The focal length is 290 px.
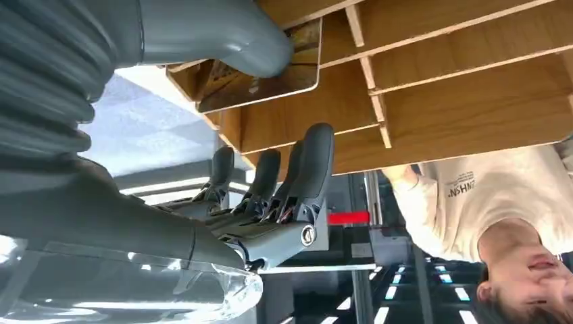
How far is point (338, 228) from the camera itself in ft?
3.636

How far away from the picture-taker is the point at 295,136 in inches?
7.69

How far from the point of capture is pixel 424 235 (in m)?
0.768

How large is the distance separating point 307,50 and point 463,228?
0.791m

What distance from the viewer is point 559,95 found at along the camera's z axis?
15.9 cm

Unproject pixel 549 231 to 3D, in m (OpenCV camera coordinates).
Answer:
(0.610, 0.156, 0.672)

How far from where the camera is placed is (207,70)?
0.179 meters

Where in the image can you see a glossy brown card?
[294, 77]

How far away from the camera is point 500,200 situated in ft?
2.342

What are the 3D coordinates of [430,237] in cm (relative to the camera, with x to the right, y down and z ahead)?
(37.9, 19.5, 76.6)

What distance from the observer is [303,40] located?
0.119 m

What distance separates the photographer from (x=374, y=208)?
1.220 meters
